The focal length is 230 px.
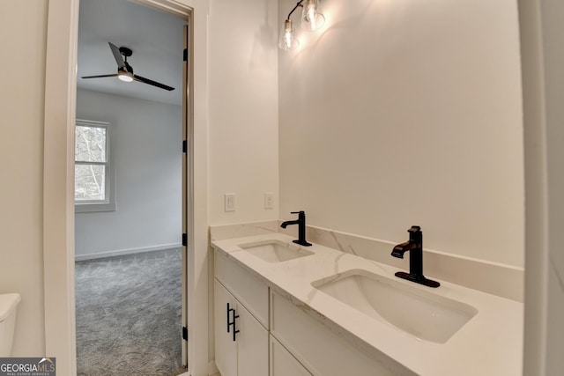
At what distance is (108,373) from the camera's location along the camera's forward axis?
4.78 feet

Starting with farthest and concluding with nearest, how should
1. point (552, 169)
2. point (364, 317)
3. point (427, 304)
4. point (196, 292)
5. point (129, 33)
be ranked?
1. point (129, 33)
2. point (196, 292)
3. point (427, 304)
4. point (364, 317)
5. point (552, 169)

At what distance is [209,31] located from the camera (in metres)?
1.50

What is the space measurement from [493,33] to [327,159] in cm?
83

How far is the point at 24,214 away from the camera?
104 centimetres

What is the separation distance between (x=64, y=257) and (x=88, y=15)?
2.21 meters

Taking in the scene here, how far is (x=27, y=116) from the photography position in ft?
3.43

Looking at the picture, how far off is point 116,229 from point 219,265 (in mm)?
3406

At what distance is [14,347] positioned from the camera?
1022 mm

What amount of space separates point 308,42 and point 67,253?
180 cm

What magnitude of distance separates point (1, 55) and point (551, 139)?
1.77 m

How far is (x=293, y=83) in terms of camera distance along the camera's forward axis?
1624mm

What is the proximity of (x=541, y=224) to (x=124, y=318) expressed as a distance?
2.73m

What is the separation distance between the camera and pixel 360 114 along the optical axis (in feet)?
3.90

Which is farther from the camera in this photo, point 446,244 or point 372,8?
point 372,8

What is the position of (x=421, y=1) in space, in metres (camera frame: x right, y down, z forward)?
(0.58, -0.78, 0.96)

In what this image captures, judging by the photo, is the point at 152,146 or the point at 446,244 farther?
the point at 152,146

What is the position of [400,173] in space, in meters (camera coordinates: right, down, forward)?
(0.53, -0.07, 1.03)

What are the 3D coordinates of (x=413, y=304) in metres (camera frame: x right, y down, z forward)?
(0.47, 0.42, 0.82)

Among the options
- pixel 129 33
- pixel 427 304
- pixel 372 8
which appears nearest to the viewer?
pixel 427 304

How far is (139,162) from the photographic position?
158 inches

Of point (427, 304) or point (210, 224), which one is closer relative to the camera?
point (427, 304)

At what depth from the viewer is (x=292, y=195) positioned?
1.65m
